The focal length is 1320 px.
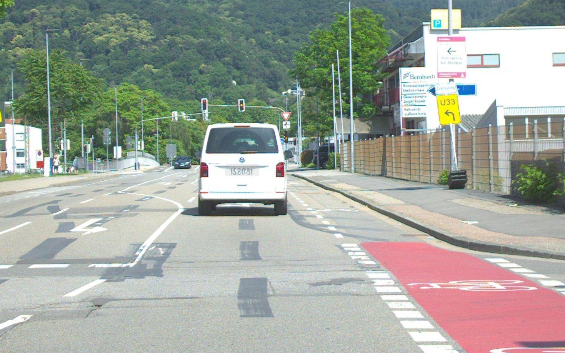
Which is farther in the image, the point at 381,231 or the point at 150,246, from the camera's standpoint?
the point at 381,231

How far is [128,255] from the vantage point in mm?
18394

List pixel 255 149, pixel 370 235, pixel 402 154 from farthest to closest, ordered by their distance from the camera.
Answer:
pixel 402 154 → pixel 255 149 → pixel 370 235

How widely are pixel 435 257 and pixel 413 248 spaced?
1.32 m

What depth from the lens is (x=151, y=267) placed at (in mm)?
16726

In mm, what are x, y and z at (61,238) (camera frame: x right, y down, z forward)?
(-3589, 1001, 21444)

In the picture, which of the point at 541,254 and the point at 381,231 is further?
the point at 381,231

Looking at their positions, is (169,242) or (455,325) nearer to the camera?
(455,325)

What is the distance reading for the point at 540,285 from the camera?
45.8ft

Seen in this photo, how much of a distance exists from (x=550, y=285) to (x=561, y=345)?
14.3 feet

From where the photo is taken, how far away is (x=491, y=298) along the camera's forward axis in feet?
42.7

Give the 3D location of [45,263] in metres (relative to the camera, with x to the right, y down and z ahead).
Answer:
(-3.10, 1.14, 17.31)

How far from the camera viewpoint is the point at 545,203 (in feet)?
88.2

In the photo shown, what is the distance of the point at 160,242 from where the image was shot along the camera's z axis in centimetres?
2043

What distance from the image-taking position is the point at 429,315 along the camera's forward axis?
1156cm

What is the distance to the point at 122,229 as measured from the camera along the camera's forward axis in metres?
23.5

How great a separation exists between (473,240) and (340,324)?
28.5ft

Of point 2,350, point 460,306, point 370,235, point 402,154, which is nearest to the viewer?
point 2,350

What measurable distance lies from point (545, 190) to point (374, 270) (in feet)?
37.4

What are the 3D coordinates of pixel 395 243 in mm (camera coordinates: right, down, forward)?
(1710, 1015, 19974)

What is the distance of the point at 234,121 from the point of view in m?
27.3

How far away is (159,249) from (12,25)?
2325cm

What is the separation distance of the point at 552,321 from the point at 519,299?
5.90ft
